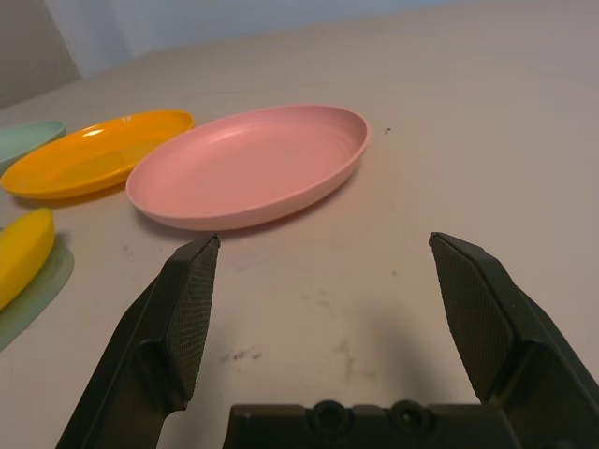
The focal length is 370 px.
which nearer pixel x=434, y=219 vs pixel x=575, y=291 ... Pixel x=575, y=291
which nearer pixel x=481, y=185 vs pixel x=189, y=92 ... Pixel x=481, y=185
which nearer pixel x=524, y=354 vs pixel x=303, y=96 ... Pixel x=524, y=354
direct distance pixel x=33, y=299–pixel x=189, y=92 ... 440 millimeters
